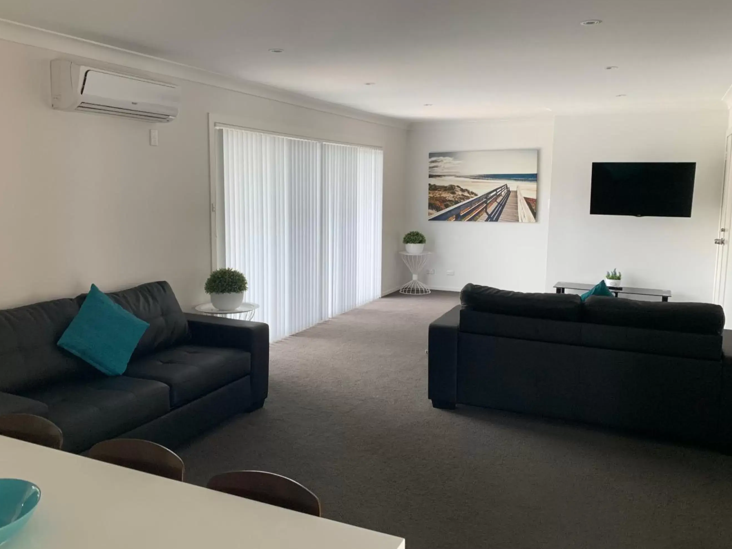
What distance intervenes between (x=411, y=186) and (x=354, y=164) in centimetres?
186

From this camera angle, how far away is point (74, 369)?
3560 mm

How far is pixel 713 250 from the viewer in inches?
292

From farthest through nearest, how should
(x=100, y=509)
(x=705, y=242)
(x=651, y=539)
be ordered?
(x=705, y=242), (x=651, y=539), (x=100, y=509)

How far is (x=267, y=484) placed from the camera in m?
1.58

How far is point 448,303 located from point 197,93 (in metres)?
4.60

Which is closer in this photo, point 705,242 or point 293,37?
point 293,37

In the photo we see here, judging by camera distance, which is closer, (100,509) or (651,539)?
(100,509)

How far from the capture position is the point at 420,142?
927 cm

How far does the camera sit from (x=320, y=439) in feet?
12.6

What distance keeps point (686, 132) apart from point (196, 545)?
7.74 m

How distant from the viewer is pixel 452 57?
4.43 metres

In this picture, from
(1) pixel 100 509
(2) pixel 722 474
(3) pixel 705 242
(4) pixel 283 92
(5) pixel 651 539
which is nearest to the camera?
(1) pixel 100 509

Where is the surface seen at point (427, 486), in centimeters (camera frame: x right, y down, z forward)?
(33, 112, 330)

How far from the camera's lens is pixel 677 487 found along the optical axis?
3.31m

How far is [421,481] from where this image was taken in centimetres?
336

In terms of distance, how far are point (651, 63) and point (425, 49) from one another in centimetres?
190

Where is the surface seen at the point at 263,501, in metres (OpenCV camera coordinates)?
(-0.26, 0.59, 1.59)

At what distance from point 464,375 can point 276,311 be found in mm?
2491

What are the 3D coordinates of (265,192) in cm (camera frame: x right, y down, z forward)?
(-97, -79, 588)

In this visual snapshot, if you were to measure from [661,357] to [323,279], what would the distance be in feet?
13.5

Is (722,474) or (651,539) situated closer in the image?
(651,539)

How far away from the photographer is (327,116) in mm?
6972
